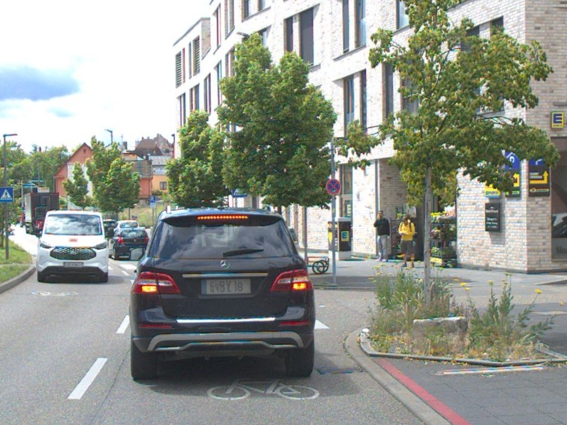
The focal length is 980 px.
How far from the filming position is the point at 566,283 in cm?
2497

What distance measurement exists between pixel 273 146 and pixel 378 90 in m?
11.0

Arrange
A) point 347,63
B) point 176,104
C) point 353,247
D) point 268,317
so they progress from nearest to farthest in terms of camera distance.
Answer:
point 268,317 → point 353,247 → point 347,63 → point 176,104

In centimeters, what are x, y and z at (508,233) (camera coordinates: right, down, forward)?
(640, 56, 2811)

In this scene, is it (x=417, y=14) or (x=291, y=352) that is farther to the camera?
(x=417, y=14)

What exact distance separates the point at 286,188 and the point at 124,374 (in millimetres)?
16415

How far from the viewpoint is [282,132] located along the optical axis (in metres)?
27.2

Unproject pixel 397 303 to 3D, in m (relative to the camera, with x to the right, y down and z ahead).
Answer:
(1.75, 1.34, 15.07)

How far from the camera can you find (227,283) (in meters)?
9.31

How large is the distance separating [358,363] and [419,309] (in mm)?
1520

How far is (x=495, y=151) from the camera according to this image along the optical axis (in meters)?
12.5

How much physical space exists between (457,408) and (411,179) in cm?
675

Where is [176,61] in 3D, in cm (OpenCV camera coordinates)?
(-848, -1146, 7769)

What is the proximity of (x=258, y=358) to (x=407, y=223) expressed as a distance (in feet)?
74.9

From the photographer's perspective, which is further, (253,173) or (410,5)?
(253,173)

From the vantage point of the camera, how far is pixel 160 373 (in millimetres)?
10099

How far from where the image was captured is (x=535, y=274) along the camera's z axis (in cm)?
2677

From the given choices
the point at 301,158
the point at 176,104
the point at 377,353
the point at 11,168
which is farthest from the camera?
the point at 176,104

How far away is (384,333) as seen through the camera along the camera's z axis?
12.8 meters

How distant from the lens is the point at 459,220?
1219 inches

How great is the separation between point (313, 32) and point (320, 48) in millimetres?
1071

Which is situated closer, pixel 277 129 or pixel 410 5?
pixel 410 5

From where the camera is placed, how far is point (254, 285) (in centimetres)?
940
